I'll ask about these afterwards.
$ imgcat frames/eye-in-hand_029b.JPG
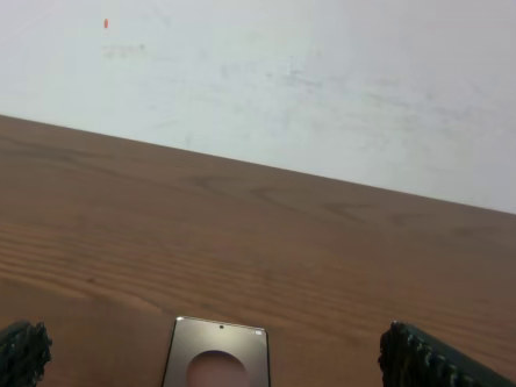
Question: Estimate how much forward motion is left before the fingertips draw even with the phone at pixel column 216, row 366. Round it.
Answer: 13 centimeters

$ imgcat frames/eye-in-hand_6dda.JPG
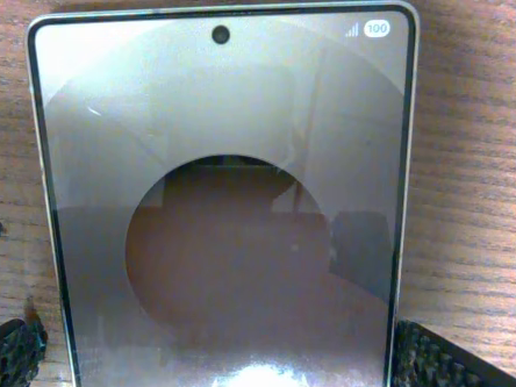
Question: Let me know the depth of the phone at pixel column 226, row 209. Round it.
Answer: 9 centimeters

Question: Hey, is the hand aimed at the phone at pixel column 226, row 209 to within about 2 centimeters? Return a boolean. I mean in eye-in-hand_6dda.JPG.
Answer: false

